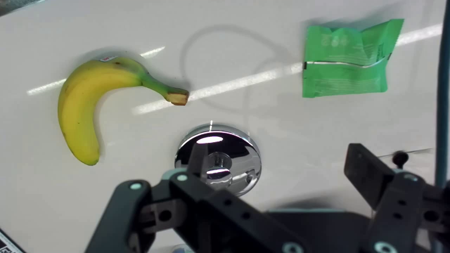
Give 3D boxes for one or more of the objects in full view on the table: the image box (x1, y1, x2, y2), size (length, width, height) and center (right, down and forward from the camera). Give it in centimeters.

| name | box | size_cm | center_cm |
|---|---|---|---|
| green snack packet | [303, 19, 404, 98] | [9.6, 8.3, 2.8] | [14.2, -7.5, 29.8] |
| yellow banana | [58, 57, 189, 165] | [17.9, 10.4, 3.5] | [-14.7, -3.0, 33.2] |

